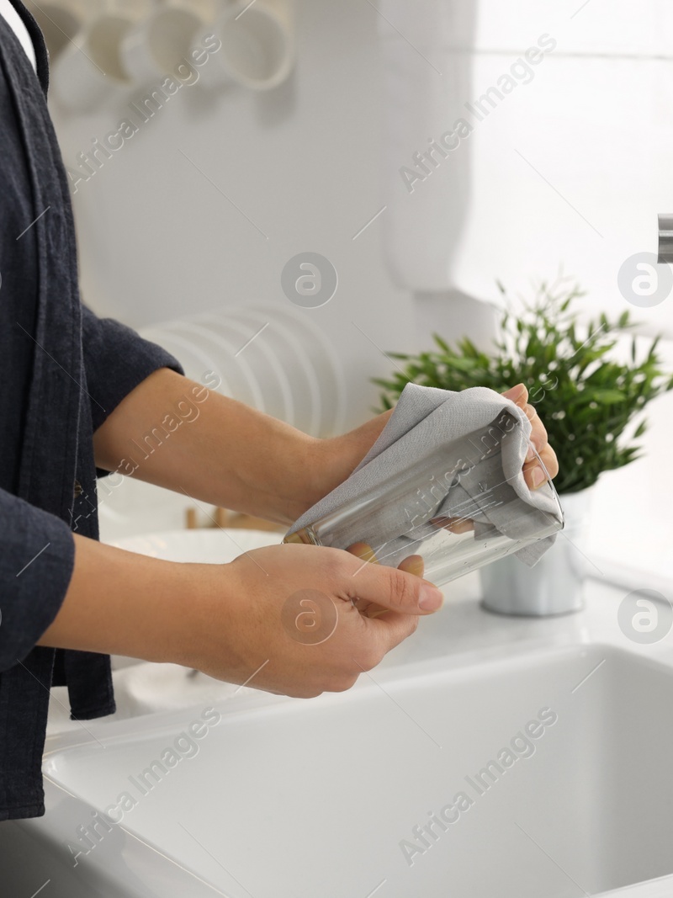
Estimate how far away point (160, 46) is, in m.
1.36
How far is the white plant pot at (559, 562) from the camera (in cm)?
108.1
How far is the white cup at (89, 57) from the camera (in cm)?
135.2
